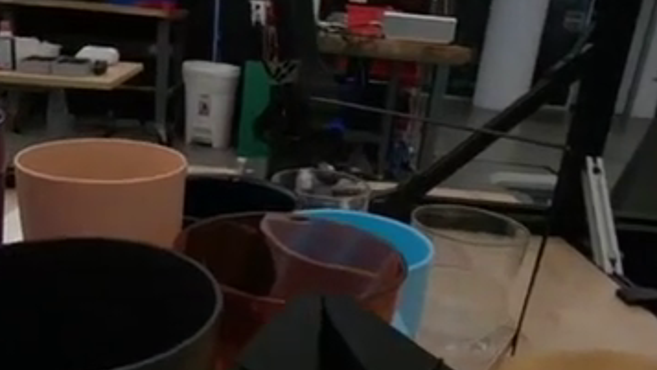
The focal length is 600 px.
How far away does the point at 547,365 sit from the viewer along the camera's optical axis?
0.42 metres

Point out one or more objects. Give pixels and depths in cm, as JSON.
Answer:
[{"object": "black cup", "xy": [59, 326], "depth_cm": 17.6}]

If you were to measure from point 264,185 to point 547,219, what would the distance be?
0.55 metres

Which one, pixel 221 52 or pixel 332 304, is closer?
pixel 332 304

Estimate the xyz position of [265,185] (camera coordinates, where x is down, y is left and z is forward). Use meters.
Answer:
(0.000, 0.043, 0.401)

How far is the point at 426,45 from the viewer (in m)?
2.71

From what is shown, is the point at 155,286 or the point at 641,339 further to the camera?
the point at 641,339

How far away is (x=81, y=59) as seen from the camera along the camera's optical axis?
2682mm

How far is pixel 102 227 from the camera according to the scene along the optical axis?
24.2 centimetres

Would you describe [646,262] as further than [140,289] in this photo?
Yes

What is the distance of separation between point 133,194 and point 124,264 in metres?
0.07

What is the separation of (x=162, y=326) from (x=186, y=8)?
5.44 metres

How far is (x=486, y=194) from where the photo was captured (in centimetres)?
91.4

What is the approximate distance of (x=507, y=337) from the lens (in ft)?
1.37

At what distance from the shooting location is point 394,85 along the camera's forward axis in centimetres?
355.8

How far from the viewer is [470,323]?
43.1cm

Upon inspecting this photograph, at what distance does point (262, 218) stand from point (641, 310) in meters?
0.49

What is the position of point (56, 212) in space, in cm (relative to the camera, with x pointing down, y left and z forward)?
(1.2, 11.5, 24.1)
